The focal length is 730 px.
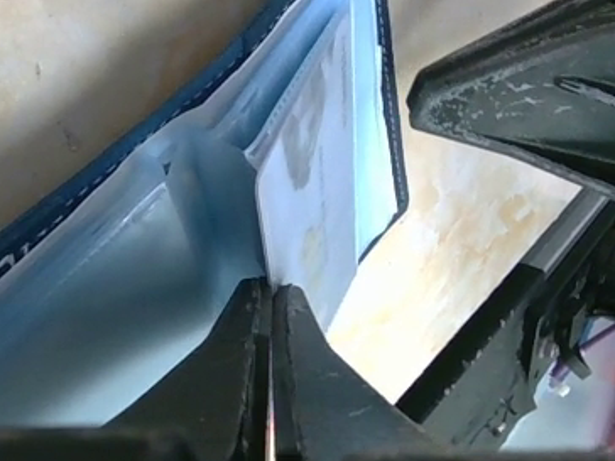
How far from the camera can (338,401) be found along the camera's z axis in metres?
0.087

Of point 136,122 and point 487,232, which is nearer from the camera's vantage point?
point 136,122

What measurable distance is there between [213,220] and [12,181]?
3.8 cm

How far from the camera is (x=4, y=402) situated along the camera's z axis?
119 millimetres

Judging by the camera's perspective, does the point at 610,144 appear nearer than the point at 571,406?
Yes

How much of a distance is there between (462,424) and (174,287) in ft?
0.908

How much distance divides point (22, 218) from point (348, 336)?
5.58 inches

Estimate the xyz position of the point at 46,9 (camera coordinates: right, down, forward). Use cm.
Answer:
(-4.1, -3.5, 11.2)

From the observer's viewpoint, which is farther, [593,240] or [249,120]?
[593,240]

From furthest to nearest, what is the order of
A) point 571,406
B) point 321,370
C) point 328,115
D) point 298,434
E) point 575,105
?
point 571,406 > point 575,105 > point 328,115 > point 321,370 > point 298,434

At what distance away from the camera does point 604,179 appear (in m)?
0.193

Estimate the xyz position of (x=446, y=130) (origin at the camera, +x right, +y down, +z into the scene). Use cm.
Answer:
(3.6, -2.6, 19.1)

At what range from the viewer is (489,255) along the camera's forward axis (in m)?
0.326

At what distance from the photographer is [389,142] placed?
205 mm

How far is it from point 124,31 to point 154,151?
0.071 feet

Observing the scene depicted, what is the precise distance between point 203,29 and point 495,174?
0.185 metres

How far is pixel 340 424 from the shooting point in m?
0.079

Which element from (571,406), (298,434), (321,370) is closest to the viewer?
(298,434)

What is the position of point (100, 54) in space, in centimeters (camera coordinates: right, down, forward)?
(-3.6, -3.0, 12.3)

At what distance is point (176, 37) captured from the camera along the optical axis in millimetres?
136

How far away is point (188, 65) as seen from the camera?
0.462 feet

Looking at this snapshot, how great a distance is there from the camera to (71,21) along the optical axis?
116 mm

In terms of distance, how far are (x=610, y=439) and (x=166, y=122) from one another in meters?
0.896
